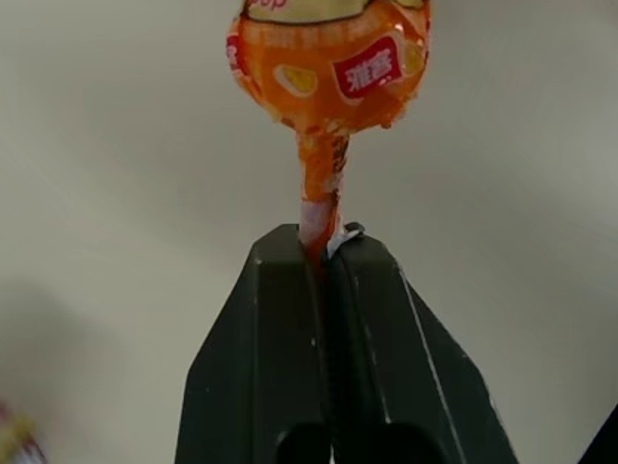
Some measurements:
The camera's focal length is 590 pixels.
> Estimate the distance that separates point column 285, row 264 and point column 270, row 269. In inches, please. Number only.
0.1
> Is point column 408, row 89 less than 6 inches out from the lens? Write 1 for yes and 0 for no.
1
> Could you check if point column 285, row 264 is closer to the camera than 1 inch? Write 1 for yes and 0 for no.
0
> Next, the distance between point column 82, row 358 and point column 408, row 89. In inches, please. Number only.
4.0
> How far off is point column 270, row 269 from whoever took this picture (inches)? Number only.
3.1
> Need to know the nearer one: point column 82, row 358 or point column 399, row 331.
point column 399, row 331
